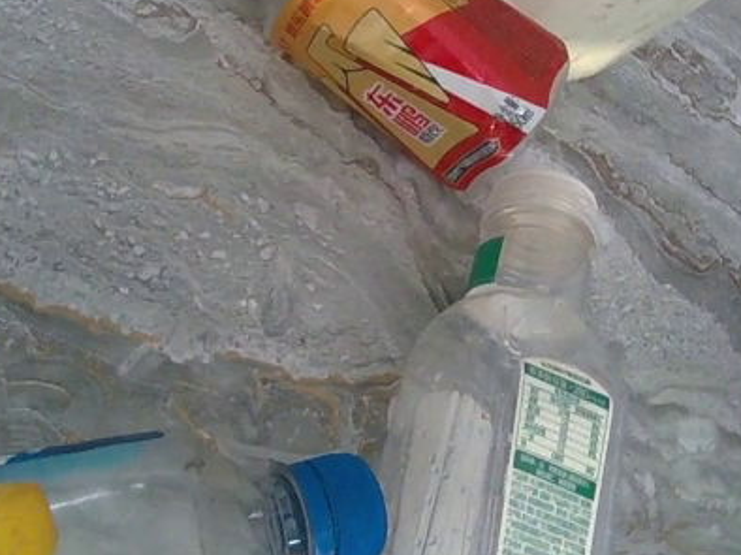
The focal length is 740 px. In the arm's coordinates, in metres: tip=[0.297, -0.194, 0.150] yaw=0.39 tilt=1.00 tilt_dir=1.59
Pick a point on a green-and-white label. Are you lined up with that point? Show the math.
Green-and-white label: at (512, 507)
Going straight down, the gripper lands at: (226, 552)
Offset right in the picture ≈ 0.067 m
Offset up in the picture ≈ 0.013 m
Picture right, in the arm's axes = (cos(yaw), sin(yaw)) = (cos(0.39), sin(0.39)) = (0.925, 0.380)
Picture up, in the arm's axes = (-sin(yaw), cos(yaw)) = (-0.380, 0.925)
Move = offset right * picture right + offset up * picture up = 0.067 * (0.925, 0.380) + 0.013 * (-0.380, 0.925) = (0.057, 0.037) m
Target = tip + move = (0.297, -0.194) + (0.057, 0.037) = (0.354, -0.157) m
Distance to move = sqrt(0.057^2 + 0.037^2) = 0.068 m
Lined up (within 0.02 m)? 0.068 >= 0.02, so no
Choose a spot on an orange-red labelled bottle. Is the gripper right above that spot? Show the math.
Orange-red labelled bottle: at (418, 55)
Going straight down, the gripper lands at: (226, 552)
Offset right in the picture ≈ 0.043 m
Offset up in the picture ≈ 0.149 m
Picture right, in the arm's axes = (cos(yaw), sin(yaw)) = (cos(0.39), sin(0.39)) = (0.925, 0.380)
Picture up, in the arm's axes = (-sin(yaw), cos(yaw)) = (-0.380, 0.925)
Move = offset right * picture right + offset up * picture up = 0.043 * (0.925, 0.380) + 0.149 * (-0.380, 0.925) = (-0.017, 0.154) m
Target = tip + move = (0.297, -0.194) + (-0.017, 0.154) = (0.280, -0.040) m
Distance to move = sqrt((-0.017)^2 + 0.154^2) = 0.155 m
Lined up (within 0.02 m)? 0.155 >= 0.02, so no
